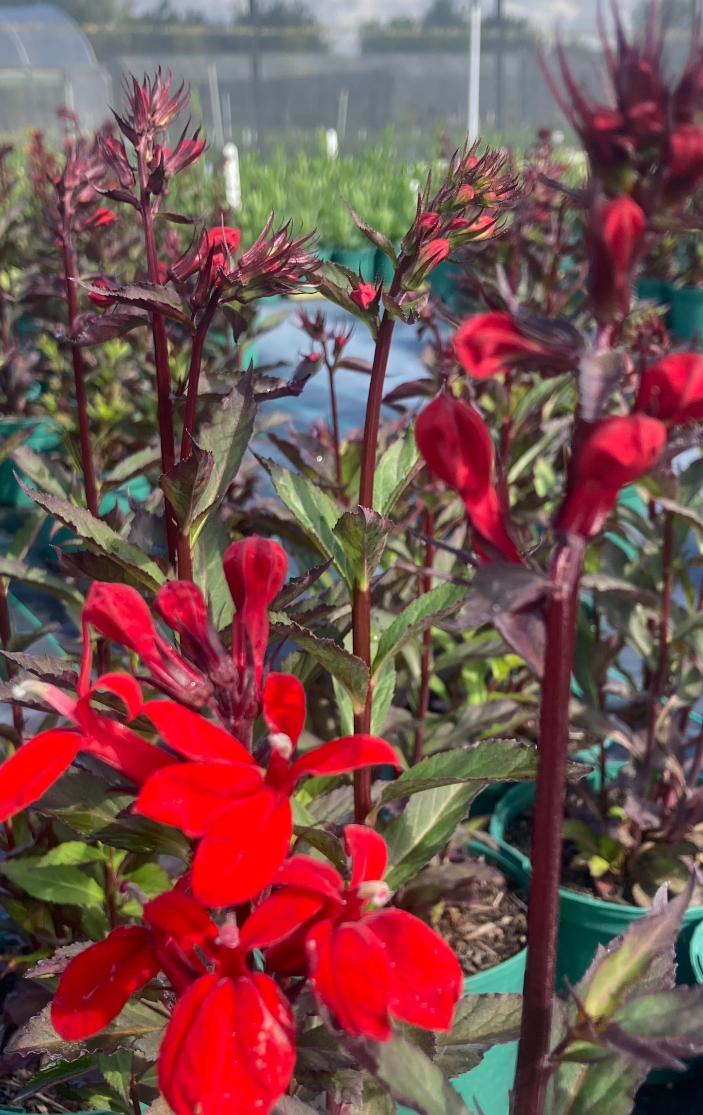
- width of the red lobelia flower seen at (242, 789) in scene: 38 mm.
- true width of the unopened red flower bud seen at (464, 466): 11 mm.
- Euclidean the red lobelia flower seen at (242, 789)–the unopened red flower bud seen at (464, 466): 77 mm.
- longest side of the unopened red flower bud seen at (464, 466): 34 mm.
